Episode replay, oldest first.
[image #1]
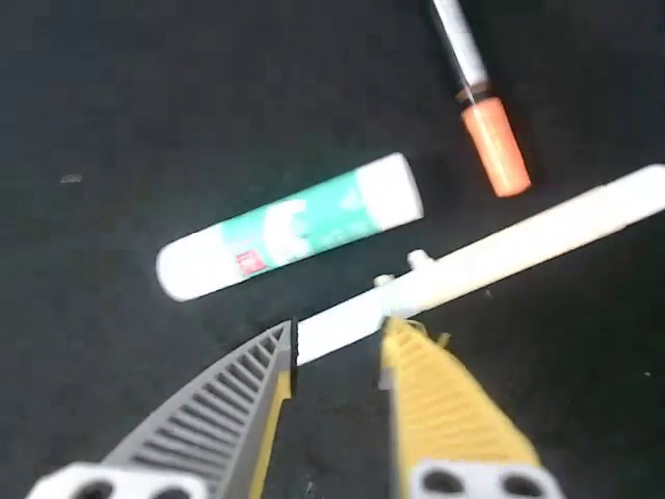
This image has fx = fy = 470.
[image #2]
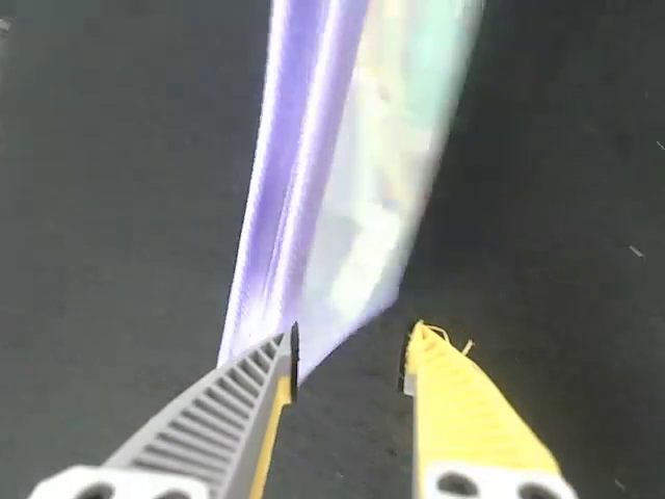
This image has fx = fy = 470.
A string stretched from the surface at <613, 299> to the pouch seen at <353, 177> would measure 14cm.
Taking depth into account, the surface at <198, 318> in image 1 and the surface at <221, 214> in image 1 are 4cm apart.
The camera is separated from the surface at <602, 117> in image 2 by 23cm.
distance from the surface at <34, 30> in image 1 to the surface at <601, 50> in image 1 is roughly 21cm
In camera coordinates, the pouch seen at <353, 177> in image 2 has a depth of 24cm.
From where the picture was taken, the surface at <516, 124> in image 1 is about 15cm away.
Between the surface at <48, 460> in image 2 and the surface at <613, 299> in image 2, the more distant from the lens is the surface at <48, 460> in image 2.
